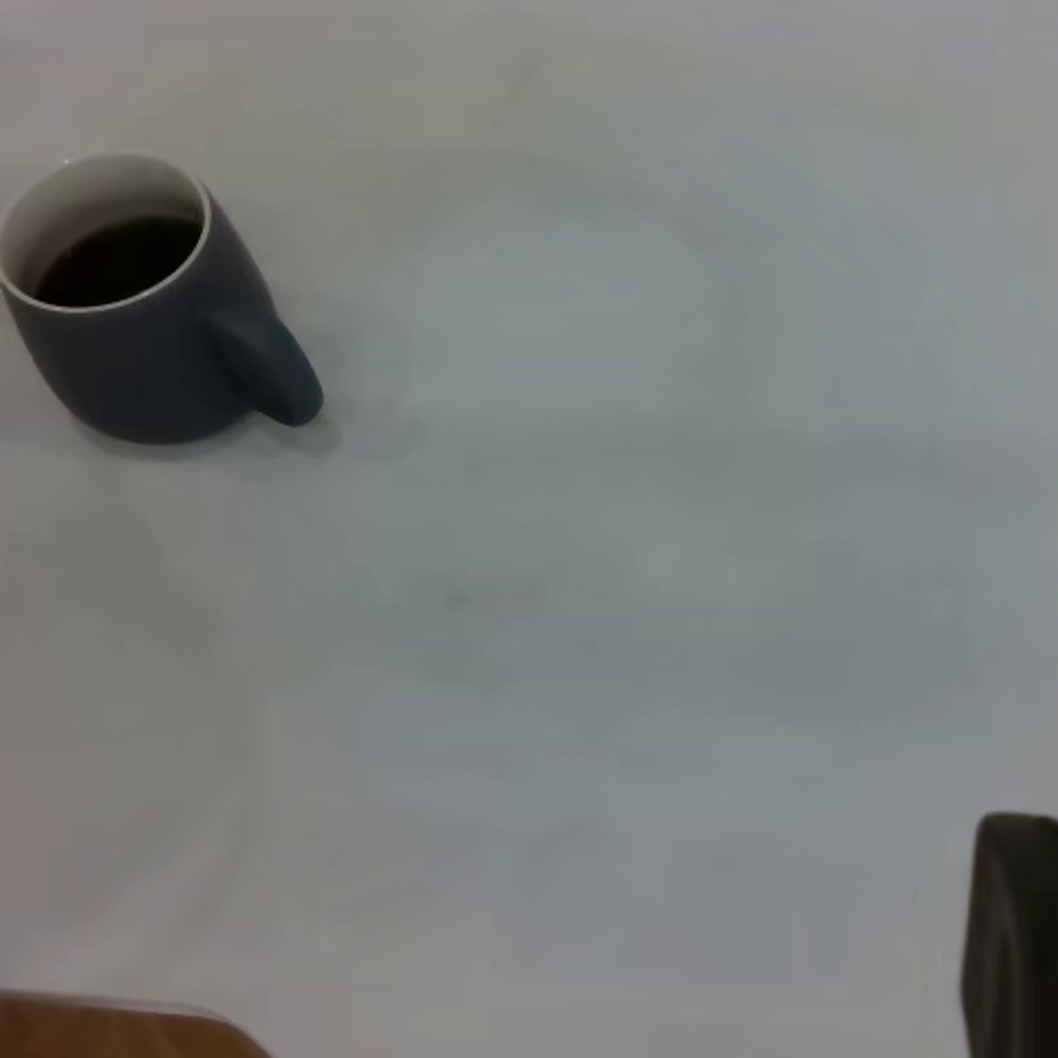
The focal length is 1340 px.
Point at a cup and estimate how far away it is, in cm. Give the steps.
Pixel: (139, 329)
Edge pixels: (40, 373), (250, 257)
Span in the image = sqrt((250 - 40)**2 + (373 - 257)**2) = 240 px
True span ~ 9.5 cm
Distance = focal length * true span / span in the image = 1340 * 9.5 / 240 = 53.0 cm
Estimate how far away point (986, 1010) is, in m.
0.113
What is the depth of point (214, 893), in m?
0.471
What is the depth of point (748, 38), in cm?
69.3
